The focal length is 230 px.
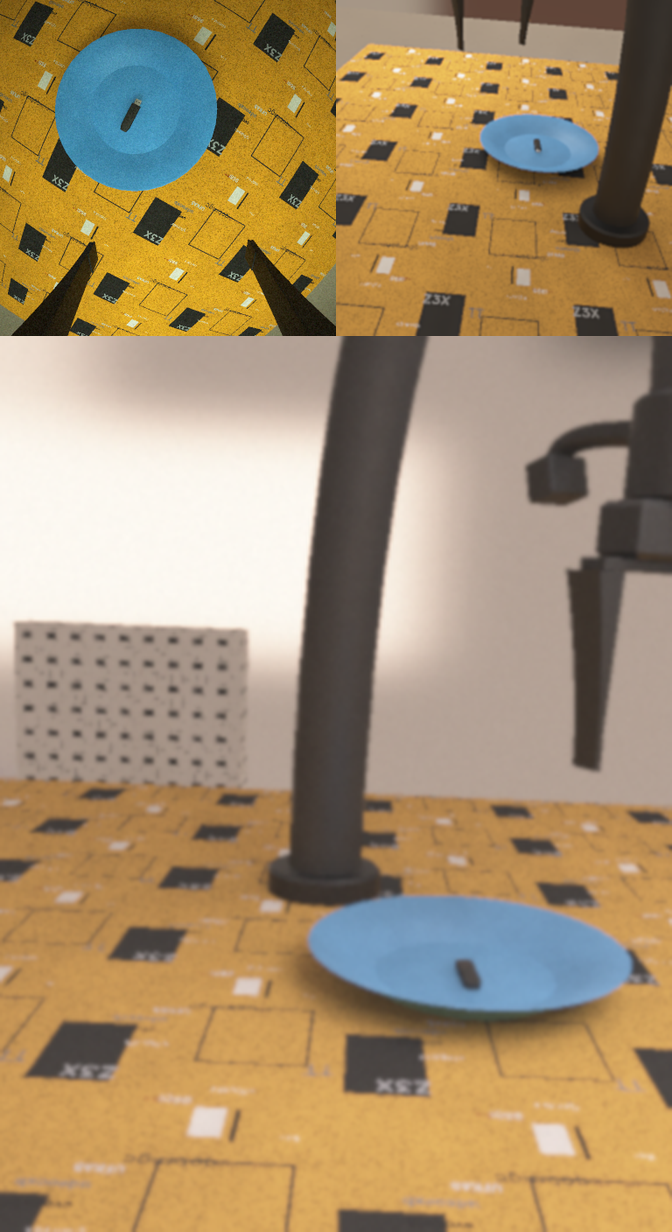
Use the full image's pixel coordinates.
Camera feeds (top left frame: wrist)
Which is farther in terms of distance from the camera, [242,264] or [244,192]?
[242,264]

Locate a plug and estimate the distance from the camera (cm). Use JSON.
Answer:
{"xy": [131, 115], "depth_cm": 26.7}

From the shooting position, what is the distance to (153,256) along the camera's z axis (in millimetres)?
323

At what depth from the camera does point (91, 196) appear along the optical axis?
0.989ft

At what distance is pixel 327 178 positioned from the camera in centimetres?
29.8

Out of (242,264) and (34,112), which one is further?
(242,264)

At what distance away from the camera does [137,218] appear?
0.309m

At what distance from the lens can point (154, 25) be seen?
9.92 inches

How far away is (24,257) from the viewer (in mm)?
328

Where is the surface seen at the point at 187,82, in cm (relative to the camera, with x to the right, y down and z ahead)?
(2.3, -10.1, 25.9)

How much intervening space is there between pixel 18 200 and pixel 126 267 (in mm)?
200

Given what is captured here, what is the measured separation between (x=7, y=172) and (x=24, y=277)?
0.202m

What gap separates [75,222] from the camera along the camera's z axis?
1.019ft

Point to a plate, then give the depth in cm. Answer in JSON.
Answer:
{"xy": [160, 117], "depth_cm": 27.5}

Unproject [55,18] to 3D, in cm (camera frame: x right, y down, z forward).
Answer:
(-15.6, -20.6, 24.5)

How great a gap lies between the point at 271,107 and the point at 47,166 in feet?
1.034

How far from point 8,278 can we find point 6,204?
0.173 m

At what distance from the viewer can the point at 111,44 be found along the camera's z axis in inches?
9.49
